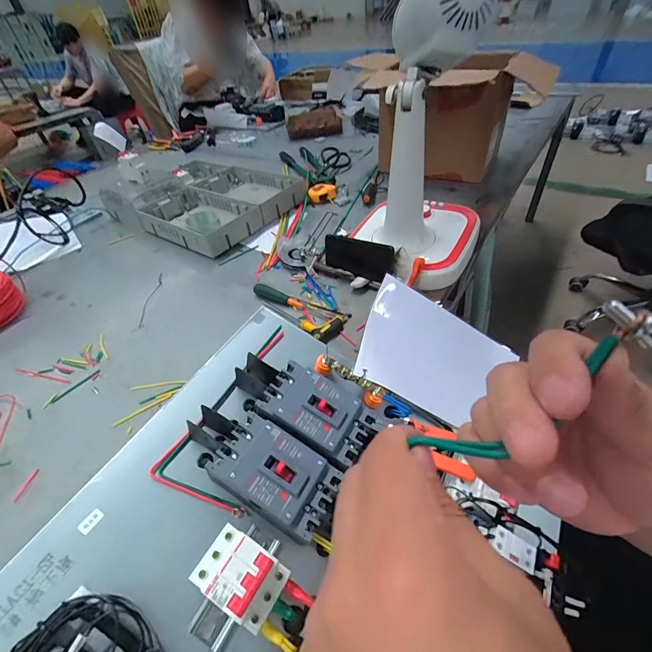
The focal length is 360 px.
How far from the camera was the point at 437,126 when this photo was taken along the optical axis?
984 millimetres

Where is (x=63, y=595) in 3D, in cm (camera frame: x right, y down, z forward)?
(-24.8, 25.4, 33.7)

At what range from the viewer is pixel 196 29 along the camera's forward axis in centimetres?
143.8

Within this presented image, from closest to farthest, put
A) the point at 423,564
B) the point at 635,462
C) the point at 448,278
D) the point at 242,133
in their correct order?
the point at 423,564 → the point at 635,462 → the point at 448,278 → the point at 242,133

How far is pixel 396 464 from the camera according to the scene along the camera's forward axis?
13.8cm

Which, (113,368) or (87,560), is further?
(113,368)

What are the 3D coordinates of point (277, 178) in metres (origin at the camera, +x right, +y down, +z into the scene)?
(-0.143, -0.431, 1.045)

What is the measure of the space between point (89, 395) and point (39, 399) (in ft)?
0.273

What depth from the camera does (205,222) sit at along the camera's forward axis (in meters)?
0.877

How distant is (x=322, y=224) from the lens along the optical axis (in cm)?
88.6

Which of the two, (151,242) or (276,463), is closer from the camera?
(276,463)

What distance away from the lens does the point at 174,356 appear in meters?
0.640

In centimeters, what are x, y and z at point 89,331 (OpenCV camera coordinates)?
(-46.3, 1.0, 69.8)

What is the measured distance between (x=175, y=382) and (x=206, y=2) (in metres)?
1.533

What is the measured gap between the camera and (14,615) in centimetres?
32.2

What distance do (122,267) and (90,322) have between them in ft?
0.702

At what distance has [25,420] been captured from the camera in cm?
55.9

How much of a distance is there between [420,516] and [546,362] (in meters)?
0.082

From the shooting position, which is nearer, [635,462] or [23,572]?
[635,462]

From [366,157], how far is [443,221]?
0.594m

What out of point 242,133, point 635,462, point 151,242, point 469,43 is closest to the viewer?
point 635,462

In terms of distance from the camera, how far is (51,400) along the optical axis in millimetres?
582

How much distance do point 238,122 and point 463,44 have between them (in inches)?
53.42
